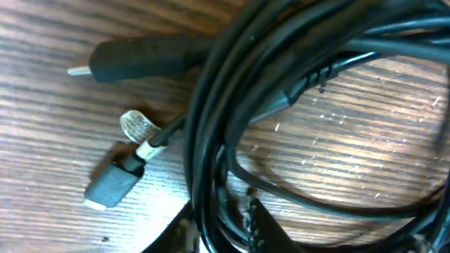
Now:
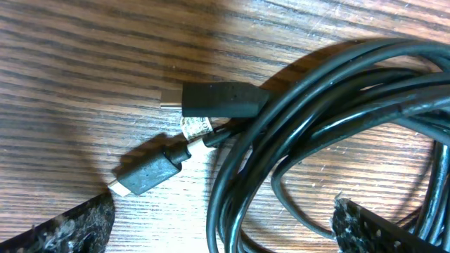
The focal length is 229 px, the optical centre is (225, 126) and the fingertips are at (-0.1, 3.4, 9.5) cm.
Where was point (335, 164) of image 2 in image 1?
[330, 137]
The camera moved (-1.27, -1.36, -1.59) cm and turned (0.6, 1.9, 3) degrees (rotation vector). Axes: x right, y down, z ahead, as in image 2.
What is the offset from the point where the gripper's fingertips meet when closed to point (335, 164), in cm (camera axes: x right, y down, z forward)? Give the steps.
Same point in image 1: (330, 137)
Lens distortion: small
Corrected for the turn = (330, 137) rotated by (-0.6, -1.9, -3) degrees = (321, 134)
Shift in y = 134 - 164 = -30 px
Pixels from centre = 134 - 126 = 8 px
Depth = (focal length × move down - pixels from centre × move ahead) / shift = (229 × (-1.36) - 8 × (-1.59)) / (-30) = (-311.44 - (-12.72)) / (-30) = -298.72 / (-30) = 10.0 cm
Right of the camera = (x - centre x) × depth / focal length = (335 - 225) × 10.0 / 229 = 4.8 cm
Down from the camera = (y - centre y) × depth / focal length = (164 - 126) × 10.0 / 229 = 1.7 cm
Offset = (right, down, depth) - fingertips = (4.8, 1.7, 10.0) - (-0.1, 3.4, 9.5) = (4.9, -1.7, 0.5) cm
Between the fingers? maybe
